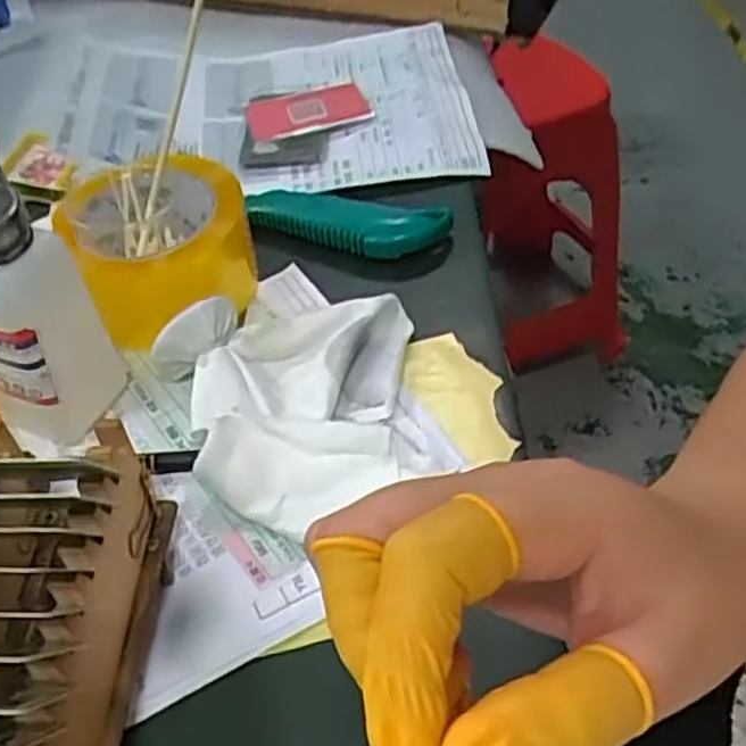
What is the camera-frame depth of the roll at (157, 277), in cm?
47.7
